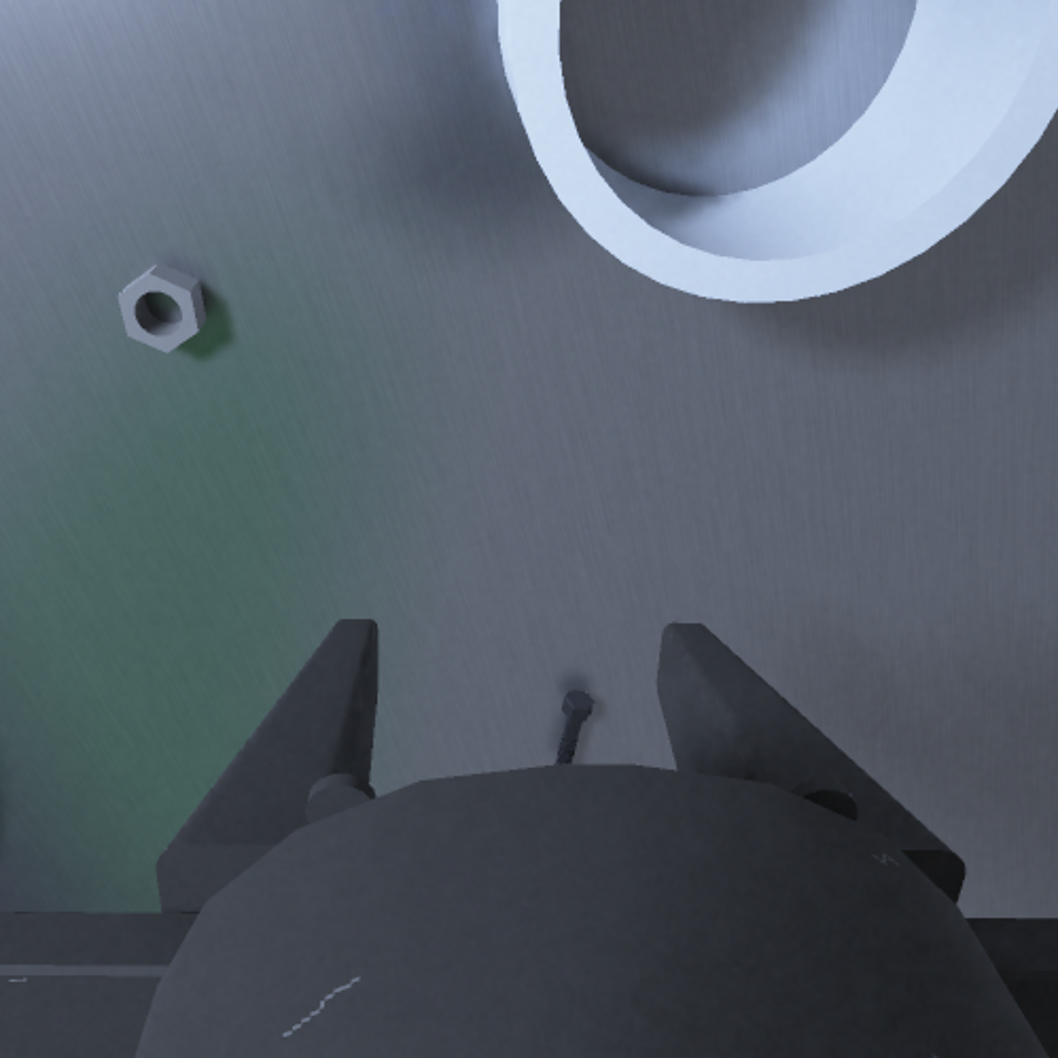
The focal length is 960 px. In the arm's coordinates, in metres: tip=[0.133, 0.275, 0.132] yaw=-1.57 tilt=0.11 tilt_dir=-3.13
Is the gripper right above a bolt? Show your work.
Bolt: at (575, 717)
Where the gripper would land: (489, 339)
Error right in the image ~ 0.029 m
Error up in the image ~ -0.111 m
Image right, in the arm's axes = (cos(yaw), sin(yaw)) = (cos(-1.57), sin(-1.57)) = (0.001, -1.000)
Image up, in the arm's axes = (-sin(yaw), cos(yaw)) = (1.000, 0.001)
Move = error right * image right + error up * image up = 0.029 * (0.001, -1.000) + (-0.111) * (1.000, 0.001) = (-0.111, -0.029) m
Target = tip + move = (0.133, 0.275) + (-0.111, -0.029) = (0.022, 0.246) m
Distance to move = sqrt((-0.111)**2 + (-0.029)**2) = 0.115 m
Lined up (within 0.02 m)? 0.115 >= 0.02, so no
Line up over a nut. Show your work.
Nut: at (153, 327)
Where the gripper would land: (489, 339)
Error right in the image ~ -0.077 m
Error up in the image ~ 0.003 m
Image right, in the arm's axes = (cos(yaw), sin(yaw)) = (cos(-1.57), sin(-1.57)) = (0.001, -1.000)
Image up, in the arm's axes = (-sin(yaw), cos(yaw)) = (1.000, 0.001)
Move = error right * image right + error up * image up = -0.077 * (0.001, -1.000) + 0.003 * (1.000, 0.001) = (0.003, 0.077) m
Target = tip + move = (0.133, 0.275) + (0.003, 0.077) = (0.136, 0.352) m
Distance to move = sqrt(0.003**2 + 0.077**2) = 0.077 m
Already lined up (within 0.02 m)? 0.077 >= 0.02, so no
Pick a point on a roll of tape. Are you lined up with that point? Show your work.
Roll of tape: at (889, 164)
Where the gripper would land: (489, 339)
Error right in the image ~ 0.072 m
Error up in the image ~ 0.047 m
Image right, in the arm's axes = (cos(yaw), sin(yaw)) = (cos(-1.57), sin(-1.57)) = (0.001, -1.000)
Image up, in the arm's axes = (-sin(yaw), cos(yaw)) = (1.000, 0.001)
Move = error right * image right + error up * image up = 0.072 * (0.001, -1.000) + 0.047 * (1.000, 0.001) = (0.047, -0.072) m
Target = tip + move = (0.133, 0.275) + (0.047, -0.072) = (0.180, 0.203) m
Distance to move = sqrt(0.047**2 + (-0.072)**2) = 0.086 m
Lined up (within 0.02 m)? 0.086 >= 0.02, so no
